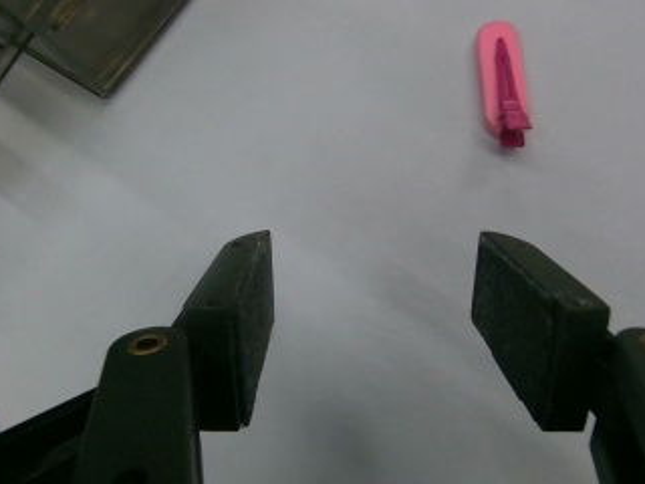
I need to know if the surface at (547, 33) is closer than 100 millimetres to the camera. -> nope
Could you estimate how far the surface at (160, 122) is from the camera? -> approximately 17.5 centimetres
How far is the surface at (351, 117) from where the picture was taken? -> approximately 16.2 centimetres
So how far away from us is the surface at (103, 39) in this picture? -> approximately 16.7 centimetres
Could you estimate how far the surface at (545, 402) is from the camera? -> approximately 7.0 centimetres
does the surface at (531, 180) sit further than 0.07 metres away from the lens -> yep
